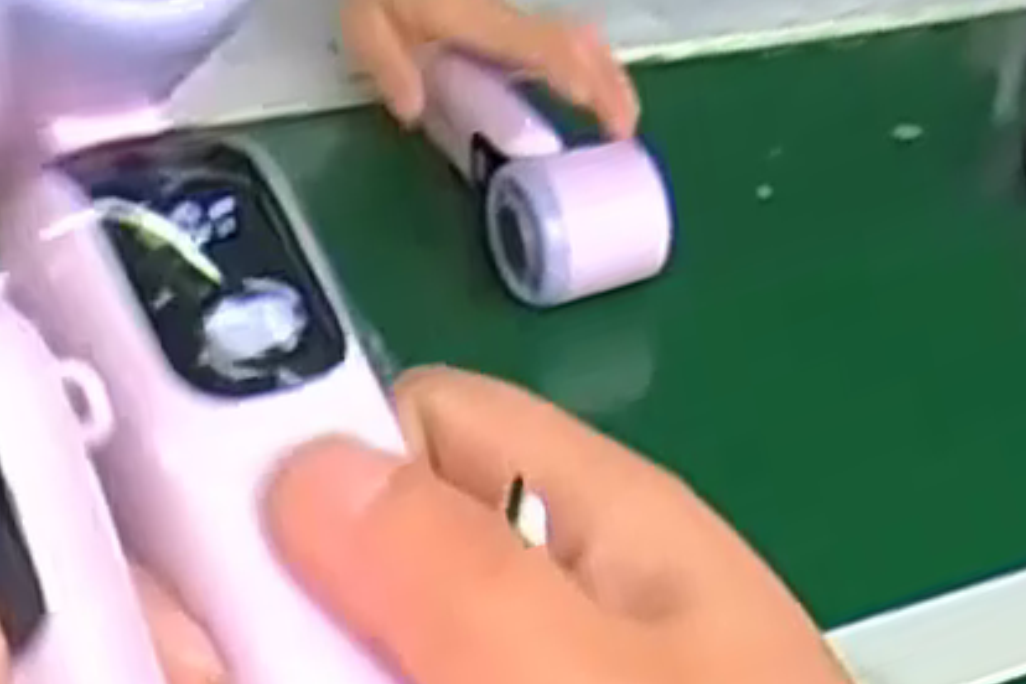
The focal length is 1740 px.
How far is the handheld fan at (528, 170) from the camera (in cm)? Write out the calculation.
Edges: (453, 51), (578, 302)
Physical span ≈ 11.6 cm
Apparent span = √((578 - 453)² + (302 - 51)²) = 280 px
Distance from the camera = focal length · physical span / apparent span = 1740 · 11.6 / 280 = 72.1 cm
